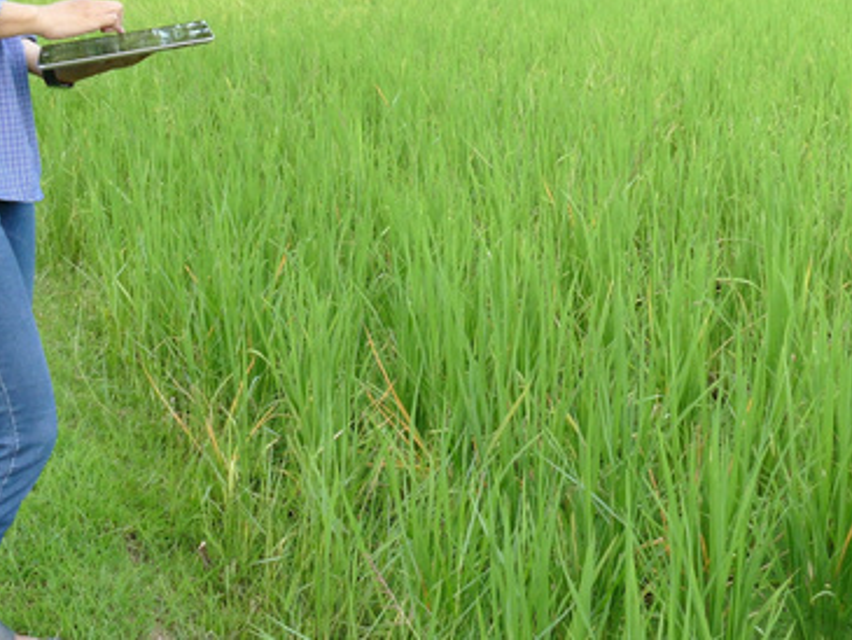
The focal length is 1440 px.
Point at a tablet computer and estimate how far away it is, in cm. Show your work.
Pixel: (124, 45)
Opposite edges: (38, 59), (211, 31)
Size in pixels = sqrt((211 - 38)^2 + (59 - 31)^2) = 175 px
Actual size: about 23.5 cm
Depth = focal length * actual size / size in pixels = 1440 * 23.5 / 175 = 193.4 cm
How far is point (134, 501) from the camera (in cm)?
247.5
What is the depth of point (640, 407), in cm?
207.8
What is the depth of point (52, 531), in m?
2.371
